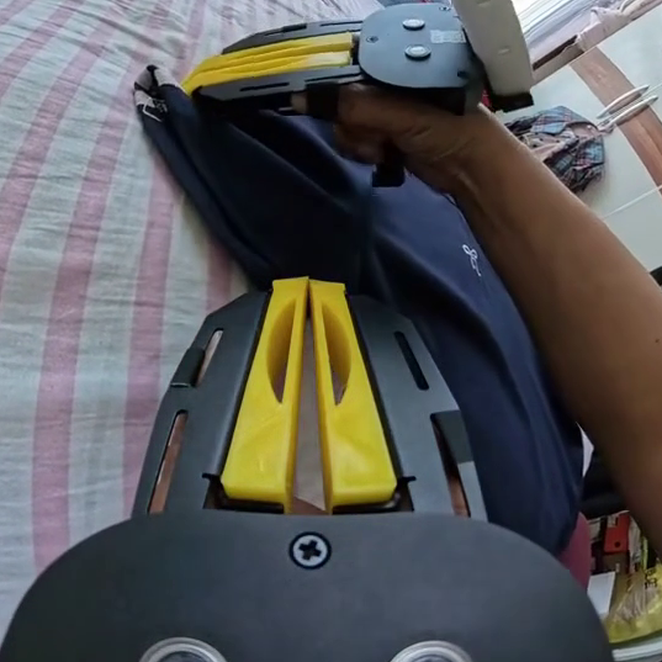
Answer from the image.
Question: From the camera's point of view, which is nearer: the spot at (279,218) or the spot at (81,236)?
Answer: spot at (81,236)

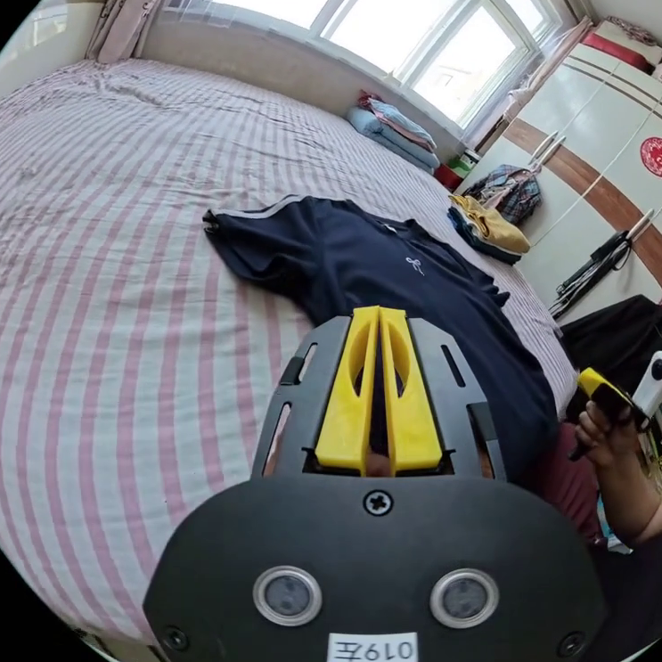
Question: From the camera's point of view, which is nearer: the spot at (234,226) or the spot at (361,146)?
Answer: spot at (234,226)

